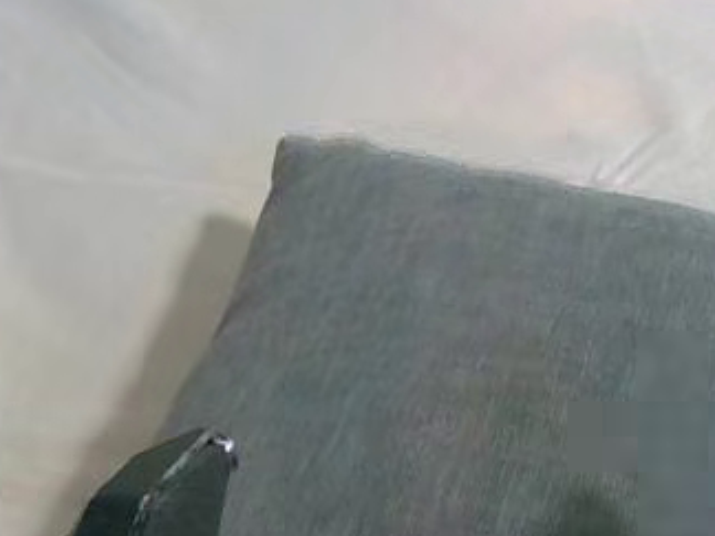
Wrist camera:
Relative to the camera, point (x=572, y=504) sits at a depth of 12 cm.
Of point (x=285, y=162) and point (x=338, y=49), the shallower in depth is point (x=285, y=162).
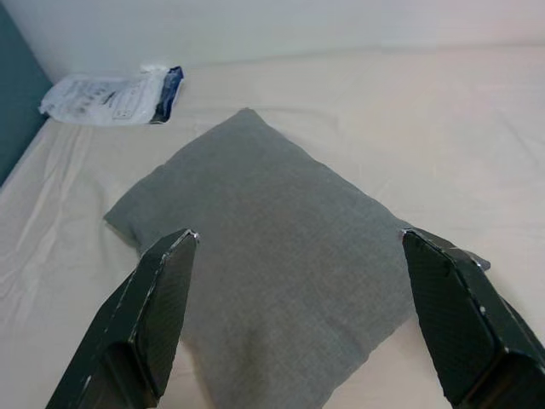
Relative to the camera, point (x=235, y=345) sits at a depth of 29 cm.
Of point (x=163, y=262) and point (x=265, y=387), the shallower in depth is point (x=163, y=262).
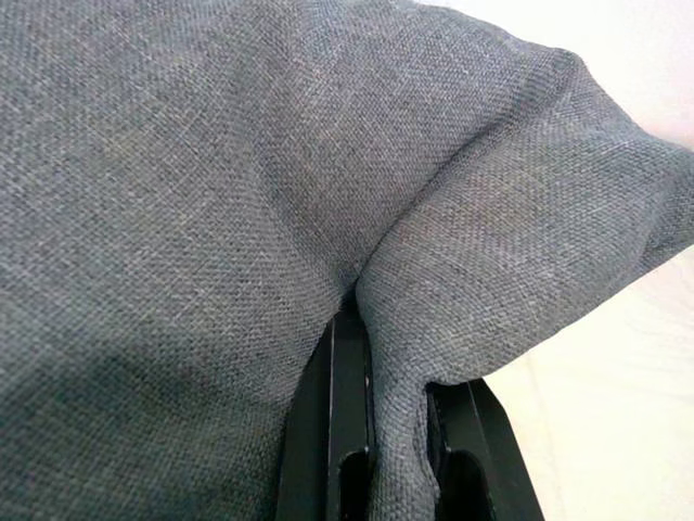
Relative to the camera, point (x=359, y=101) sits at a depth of 9 cm.
